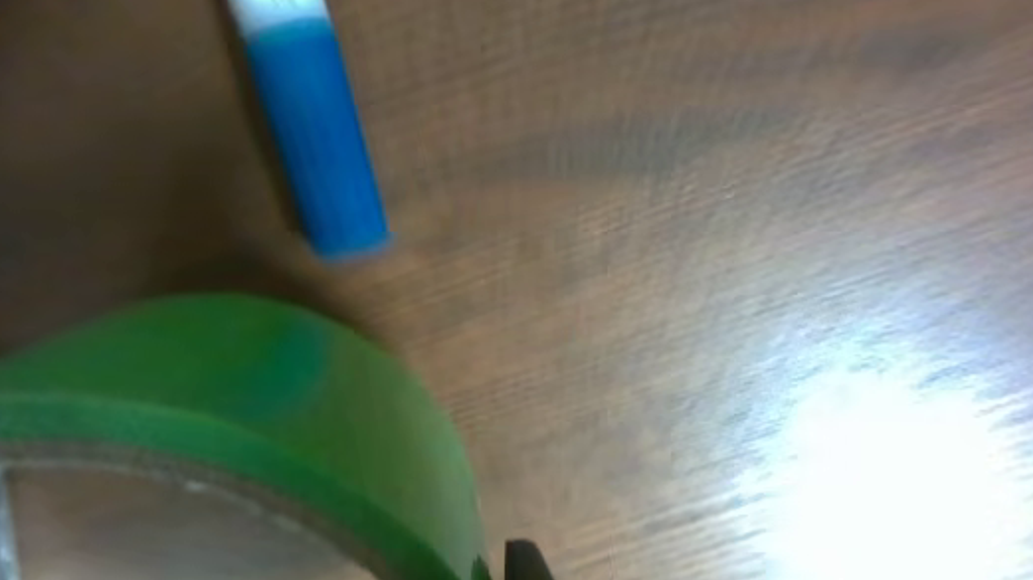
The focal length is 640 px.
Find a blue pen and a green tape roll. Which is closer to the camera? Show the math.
Blue pen: at (285, 60), depth ≈ 10.5 cm
Green tape roll: at (214, 390), depth ≈ 6.7 cm
Compare the depths: 6.7 < 10.5
Closer to the camera: green tape roll
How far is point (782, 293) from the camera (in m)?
0.127
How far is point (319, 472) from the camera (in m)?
0.062
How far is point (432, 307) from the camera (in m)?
0.129
